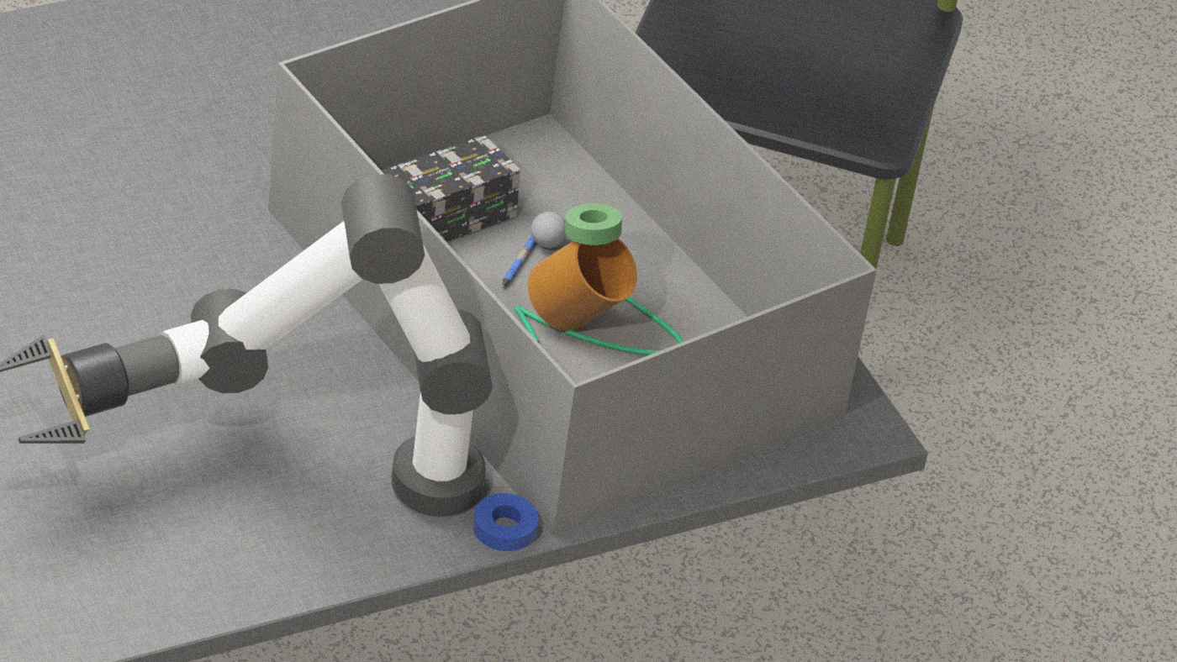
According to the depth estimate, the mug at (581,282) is 411 cm from the camera.
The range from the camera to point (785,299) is 418 cm.
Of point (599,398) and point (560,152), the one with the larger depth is point (560,152).
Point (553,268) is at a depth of 415 cm.
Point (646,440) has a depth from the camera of 396 cm.
